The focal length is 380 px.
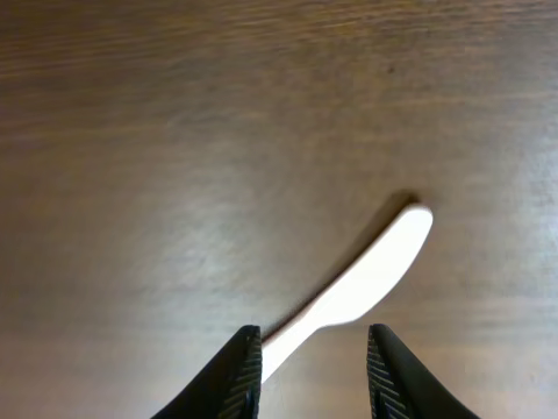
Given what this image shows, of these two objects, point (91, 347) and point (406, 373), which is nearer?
point (406, 373)

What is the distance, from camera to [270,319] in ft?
0.623

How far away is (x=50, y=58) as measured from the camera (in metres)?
0.123

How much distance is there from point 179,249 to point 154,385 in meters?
0.135

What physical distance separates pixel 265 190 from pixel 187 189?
0.030m

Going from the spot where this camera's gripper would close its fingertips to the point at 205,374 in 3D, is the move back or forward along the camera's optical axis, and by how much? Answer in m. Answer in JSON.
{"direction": "back", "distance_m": 0.025}

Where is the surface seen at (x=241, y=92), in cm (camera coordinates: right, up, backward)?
(-1.1, 3.6, -11.9)

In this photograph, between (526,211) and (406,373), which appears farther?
(526,211)

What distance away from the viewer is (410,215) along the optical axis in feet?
0.440

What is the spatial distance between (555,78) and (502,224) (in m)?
0.054

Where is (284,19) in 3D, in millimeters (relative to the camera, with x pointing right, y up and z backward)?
(2, 52, -103)

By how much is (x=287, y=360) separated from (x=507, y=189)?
148 mm

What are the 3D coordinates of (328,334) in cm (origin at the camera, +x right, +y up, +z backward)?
(2.5, -6.4, -19.1)

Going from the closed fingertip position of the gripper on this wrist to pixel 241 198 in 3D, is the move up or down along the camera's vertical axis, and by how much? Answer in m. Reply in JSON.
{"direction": "up", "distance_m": 0.038}

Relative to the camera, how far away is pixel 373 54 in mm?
105

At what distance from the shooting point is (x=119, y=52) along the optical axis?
0.387ft

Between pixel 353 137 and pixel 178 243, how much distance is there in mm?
89

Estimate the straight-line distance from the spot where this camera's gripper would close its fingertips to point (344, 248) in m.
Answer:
0.063

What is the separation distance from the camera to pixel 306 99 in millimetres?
116

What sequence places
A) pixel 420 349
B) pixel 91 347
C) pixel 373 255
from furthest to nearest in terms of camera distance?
pixel 91 347 > pixel 420 349 > pixel 373 255

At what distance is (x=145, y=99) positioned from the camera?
0.414 feet

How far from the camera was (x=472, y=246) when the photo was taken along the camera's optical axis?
141mm

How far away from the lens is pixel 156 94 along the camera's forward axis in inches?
4.89

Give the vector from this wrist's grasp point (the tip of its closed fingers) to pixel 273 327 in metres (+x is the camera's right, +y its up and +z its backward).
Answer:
(-0.011, -0.026, -0.099)

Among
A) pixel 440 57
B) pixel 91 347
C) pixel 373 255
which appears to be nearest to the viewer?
pixel 440 57

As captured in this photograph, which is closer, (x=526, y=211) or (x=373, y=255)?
(x=526, y=211)

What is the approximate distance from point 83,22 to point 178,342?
0.164 meters
